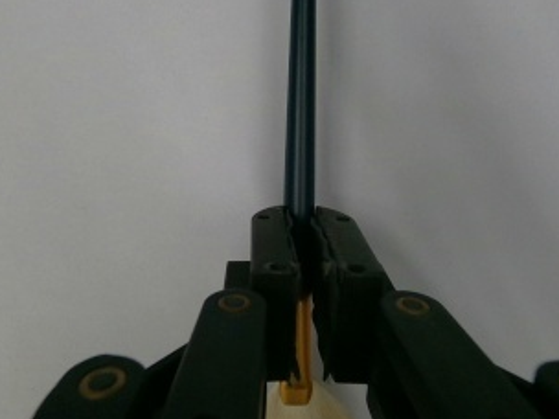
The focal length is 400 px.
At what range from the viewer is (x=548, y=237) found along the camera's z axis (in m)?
0.12

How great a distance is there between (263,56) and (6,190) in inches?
3.57

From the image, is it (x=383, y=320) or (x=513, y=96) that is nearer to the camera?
(x=383, y=320)

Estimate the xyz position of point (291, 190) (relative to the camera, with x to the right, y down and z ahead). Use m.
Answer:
(0.003, -0.004, 0.091)

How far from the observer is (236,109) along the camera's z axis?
0.12 metres

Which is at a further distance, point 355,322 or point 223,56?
point 223,56

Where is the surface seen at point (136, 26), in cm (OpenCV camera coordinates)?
(-4.5, -5.7, 12.2)

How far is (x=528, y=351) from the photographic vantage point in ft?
0.40

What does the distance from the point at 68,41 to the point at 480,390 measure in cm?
13.8

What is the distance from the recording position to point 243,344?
0.06 meters

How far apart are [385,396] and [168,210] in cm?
8.1

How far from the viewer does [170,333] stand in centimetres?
11.9

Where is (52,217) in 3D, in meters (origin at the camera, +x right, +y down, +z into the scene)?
(-0.071, 0.003, 0.120)

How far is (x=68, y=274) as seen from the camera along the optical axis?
12.0 centimetres

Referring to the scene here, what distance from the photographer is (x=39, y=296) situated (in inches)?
4.71

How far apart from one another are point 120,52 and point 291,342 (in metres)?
0.10

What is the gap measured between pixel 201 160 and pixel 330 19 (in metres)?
0.06

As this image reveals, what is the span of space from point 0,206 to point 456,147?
0.14m

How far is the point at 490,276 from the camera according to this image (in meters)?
0.12

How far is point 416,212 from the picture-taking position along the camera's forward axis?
0.12 metres

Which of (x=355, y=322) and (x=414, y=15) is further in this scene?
(x=414, y=15)
